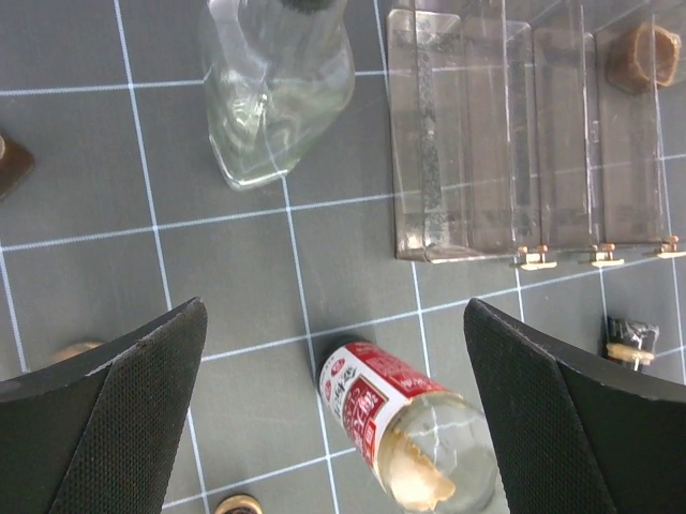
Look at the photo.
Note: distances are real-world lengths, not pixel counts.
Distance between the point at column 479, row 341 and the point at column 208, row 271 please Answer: 9.8 in.
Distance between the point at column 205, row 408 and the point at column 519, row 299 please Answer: 12.0 in.
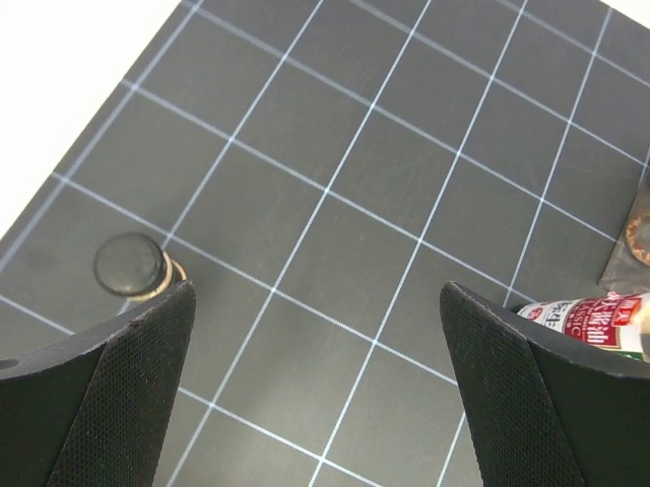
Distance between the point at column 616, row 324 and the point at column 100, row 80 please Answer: 18.4 in.
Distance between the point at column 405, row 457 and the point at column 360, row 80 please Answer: 14.5 in.
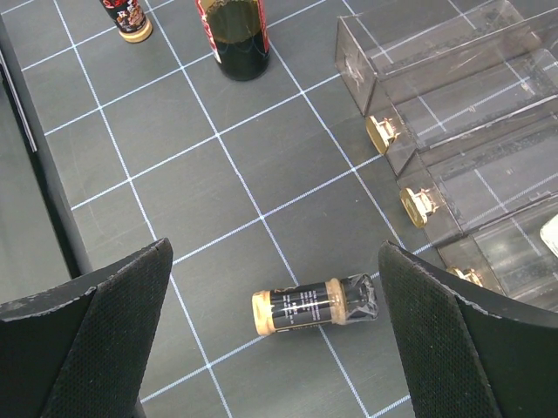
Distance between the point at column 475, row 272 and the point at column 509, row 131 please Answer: 6.6 in.
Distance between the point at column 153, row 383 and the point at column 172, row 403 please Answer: 1.0 in.
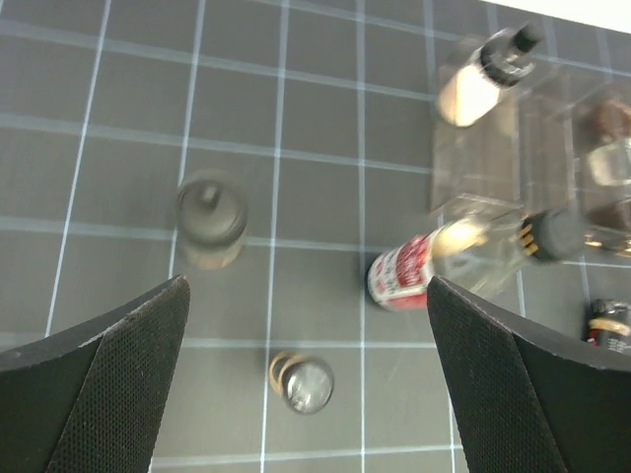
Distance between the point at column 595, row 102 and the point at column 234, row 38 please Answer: 21.0 in.
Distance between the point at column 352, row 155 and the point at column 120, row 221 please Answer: 10.7 in.
